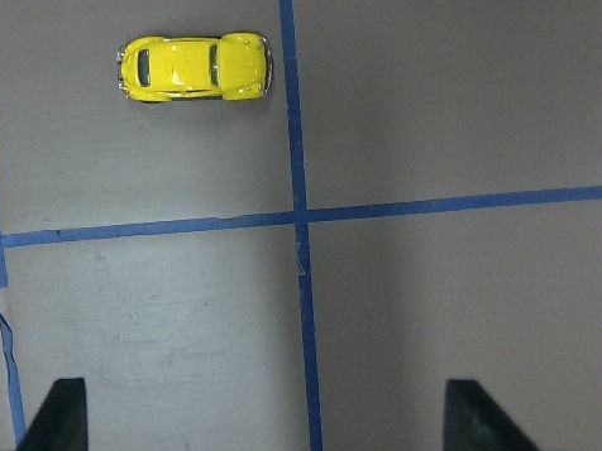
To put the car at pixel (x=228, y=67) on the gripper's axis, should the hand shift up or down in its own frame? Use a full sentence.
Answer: In the gripper's own frame, pointing straight at the car at pixel (x=228, y=67) requires the gripper to move up.
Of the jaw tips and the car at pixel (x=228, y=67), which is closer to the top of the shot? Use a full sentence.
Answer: The car at pixel (x=228, y=67) is closer to the top edge than the jaw tips.
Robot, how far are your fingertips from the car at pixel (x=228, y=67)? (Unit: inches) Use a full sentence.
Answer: The gap from the gripper tips to the car at pixel (x=228, y=67) is around 11 inches.
